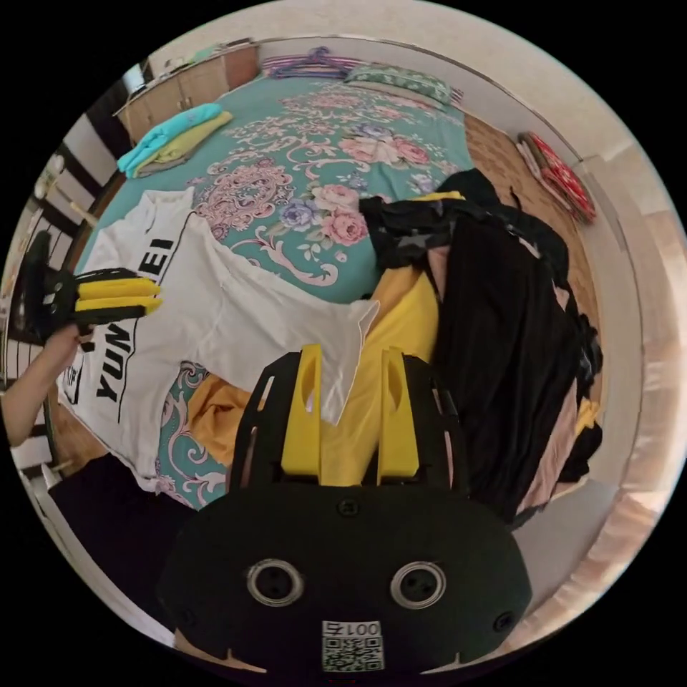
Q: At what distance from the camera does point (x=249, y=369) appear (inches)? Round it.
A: 11 in from the camera.
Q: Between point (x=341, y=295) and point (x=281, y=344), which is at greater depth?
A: Point (x=341, y=295) lies farther out.
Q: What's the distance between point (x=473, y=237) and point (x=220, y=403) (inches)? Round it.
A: Close to 21 in.
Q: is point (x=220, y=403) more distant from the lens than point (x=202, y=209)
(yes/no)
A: No.
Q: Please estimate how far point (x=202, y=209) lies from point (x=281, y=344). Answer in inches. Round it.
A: 16 in
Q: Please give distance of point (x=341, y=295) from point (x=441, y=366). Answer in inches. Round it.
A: Somewhere around 8 in.
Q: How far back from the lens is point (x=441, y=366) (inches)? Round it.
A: Around 9 in.
